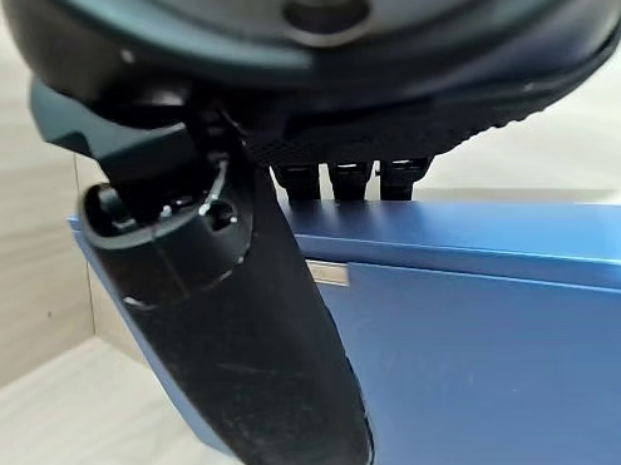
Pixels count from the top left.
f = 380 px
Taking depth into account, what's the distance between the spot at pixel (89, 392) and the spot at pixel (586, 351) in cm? 38.5 centimetres
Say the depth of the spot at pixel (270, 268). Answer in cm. 6.4 centimetres
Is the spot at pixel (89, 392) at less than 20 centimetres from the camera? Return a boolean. false
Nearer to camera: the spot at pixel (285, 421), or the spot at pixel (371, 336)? the spot at pixel (285, 421)
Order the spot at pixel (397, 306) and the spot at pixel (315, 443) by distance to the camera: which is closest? the spot at pixel (315, 443)
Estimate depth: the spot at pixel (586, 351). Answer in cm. 10.3 centimetres
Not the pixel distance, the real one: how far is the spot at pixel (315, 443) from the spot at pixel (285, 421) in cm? 1.1 centimetres
